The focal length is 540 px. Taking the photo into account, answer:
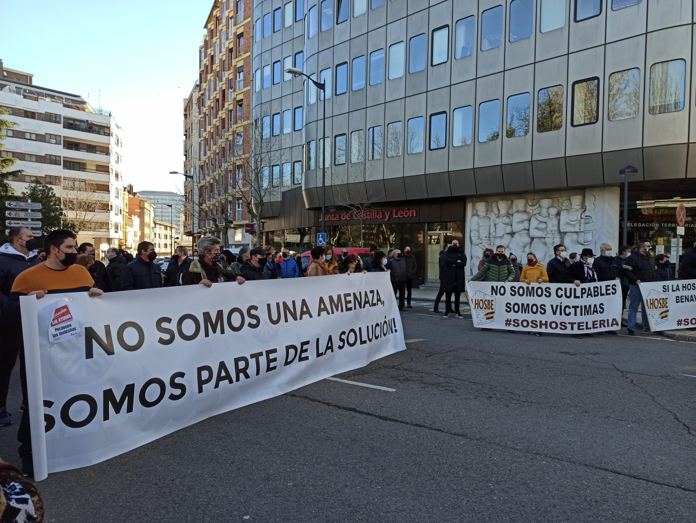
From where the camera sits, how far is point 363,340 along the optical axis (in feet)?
24.7

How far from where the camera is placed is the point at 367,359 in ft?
25.0

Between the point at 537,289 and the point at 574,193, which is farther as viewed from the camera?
the point at 574,193

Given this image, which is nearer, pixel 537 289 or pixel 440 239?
pixel 537 289

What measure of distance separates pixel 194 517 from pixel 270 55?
4167 cm

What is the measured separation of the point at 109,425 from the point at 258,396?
1.68m

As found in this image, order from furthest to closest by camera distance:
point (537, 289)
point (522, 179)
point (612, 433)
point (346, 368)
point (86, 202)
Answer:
point (86, 202)
point (522, 179)
point (537, 289)
point (346, 368)
point (612, 433)

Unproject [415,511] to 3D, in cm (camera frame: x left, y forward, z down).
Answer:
(-42, 337, 158)

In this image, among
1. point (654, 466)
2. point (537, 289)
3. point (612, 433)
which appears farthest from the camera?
point (537, 289)

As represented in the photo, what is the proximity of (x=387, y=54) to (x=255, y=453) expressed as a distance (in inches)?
1016

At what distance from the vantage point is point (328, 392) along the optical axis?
613cm

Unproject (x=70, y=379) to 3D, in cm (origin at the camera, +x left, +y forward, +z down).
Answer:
(206, 396, 87)

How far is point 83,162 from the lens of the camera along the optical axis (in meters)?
75.5

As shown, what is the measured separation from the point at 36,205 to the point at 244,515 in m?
18.4

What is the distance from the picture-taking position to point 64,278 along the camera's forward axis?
4266mm

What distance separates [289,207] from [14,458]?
111 feet

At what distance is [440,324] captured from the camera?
12344mm

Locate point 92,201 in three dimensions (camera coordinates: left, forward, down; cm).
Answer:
(2964, 6209, -701)

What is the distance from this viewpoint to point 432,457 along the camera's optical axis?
4.25 m

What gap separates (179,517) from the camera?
3.32 m

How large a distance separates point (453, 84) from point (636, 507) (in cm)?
2273

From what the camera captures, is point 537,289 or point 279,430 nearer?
point 279,430

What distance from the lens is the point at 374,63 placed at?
91.2ft
